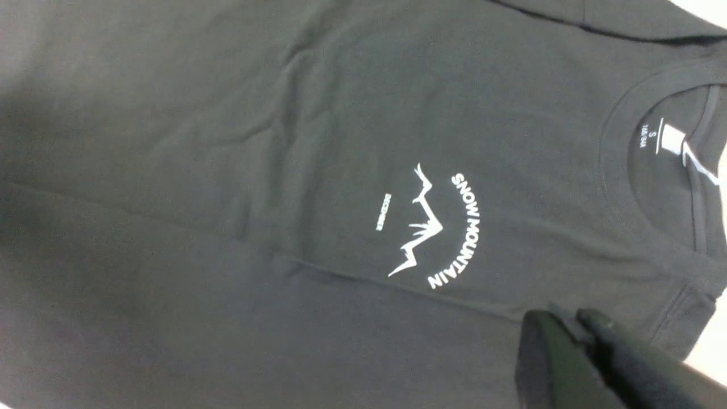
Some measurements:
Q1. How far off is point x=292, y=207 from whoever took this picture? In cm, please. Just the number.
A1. 38.2

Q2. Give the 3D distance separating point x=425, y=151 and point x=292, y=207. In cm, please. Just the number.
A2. 11.1

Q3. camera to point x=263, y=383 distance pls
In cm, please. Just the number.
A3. 35.0

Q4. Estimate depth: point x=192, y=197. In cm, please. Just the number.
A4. 38.6

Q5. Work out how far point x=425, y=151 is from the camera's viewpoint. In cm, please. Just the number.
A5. 39.7

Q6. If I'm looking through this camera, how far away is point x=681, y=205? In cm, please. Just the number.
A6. 38.1

